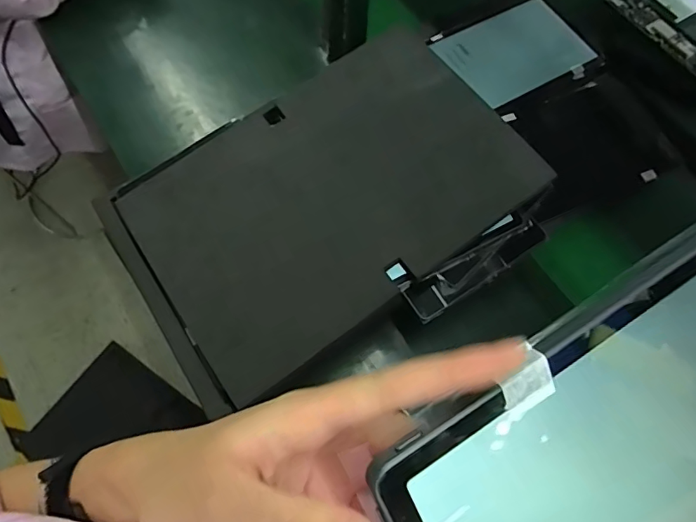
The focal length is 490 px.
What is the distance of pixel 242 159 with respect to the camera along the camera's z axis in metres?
0.537

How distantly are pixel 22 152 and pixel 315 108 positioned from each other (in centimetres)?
82.9

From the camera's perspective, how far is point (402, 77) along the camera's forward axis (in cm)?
54.6

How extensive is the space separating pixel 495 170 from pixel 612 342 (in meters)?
0.255

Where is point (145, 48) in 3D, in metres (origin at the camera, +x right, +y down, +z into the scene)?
(-0.343, -0.361, 0.829)

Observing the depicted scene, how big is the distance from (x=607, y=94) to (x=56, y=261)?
1470 millimetres

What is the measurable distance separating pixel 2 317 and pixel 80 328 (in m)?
0.209

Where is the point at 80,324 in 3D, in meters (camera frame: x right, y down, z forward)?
(-0.767, 0.179, 1.447)

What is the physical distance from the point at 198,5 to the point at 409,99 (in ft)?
1.766

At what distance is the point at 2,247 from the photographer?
148.1cm

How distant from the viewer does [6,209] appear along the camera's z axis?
153.0cm

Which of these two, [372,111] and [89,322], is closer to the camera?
[372,111]

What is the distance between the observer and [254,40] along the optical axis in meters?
0.830

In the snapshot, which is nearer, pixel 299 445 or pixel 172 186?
pixel 299 445

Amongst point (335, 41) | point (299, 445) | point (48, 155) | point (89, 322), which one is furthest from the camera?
point (89, 322)

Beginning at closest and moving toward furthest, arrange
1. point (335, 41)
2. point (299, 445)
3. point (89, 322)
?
point (299, 445), point (335, 41), point (89, 322)

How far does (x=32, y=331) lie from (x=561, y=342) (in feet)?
5.196

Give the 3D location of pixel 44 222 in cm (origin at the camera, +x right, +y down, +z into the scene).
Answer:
(-88.5, -11.6, 145.7)

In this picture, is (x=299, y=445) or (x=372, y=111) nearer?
(x=299, y=445)

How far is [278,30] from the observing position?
2.715 feet

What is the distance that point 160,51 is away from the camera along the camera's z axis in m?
0.828

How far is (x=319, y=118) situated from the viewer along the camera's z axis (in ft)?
1.784

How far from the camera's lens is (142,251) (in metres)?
0.522
